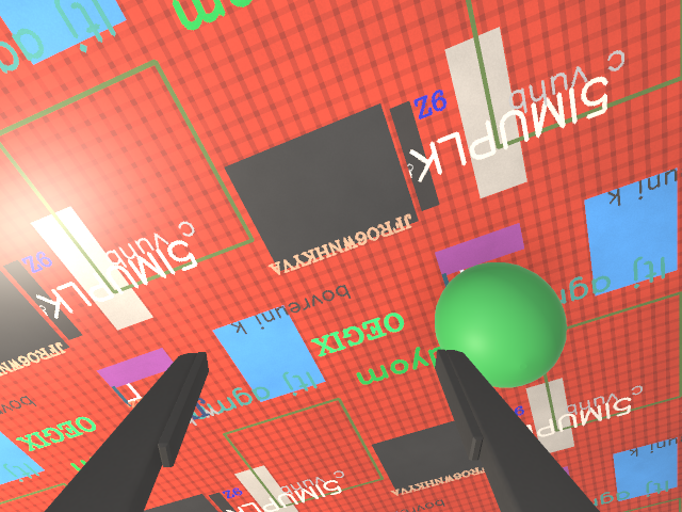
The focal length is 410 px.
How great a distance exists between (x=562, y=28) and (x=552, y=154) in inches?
2.31

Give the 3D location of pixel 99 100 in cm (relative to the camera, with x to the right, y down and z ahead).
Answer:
(-11.5, -7.4, 19.7)

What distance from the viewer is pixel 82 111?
199 millimetres

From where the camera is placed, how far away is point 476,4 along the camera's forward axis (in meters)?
0.185

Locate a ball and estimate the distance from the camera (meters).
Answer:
(502,322), 0.194 meters

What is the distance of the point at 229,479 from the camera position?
331 mm

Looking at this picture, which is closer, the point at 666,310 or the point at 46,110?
the point at 46,110

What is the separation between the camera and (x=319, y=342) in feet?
0.886

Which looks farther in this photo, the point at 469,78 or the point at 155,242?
the point at 155,242

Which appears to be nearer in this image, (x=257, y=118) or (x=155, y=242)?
(x=257, y=118)

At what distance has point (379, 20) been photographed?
0.611 feet

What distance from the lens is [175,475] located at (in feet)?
1.070

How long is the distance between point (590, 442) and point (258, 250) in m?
0.299

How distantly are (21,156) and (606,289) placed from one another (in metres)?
0.337

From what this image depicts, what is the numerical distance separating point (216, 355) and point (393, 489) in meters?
0.193

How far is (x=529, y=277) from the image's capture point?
207mm

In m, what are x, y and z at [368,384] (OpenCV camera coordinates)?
(0.019, 0.089, 0.289)

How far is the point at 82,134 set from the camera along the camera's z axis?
0.204 meters
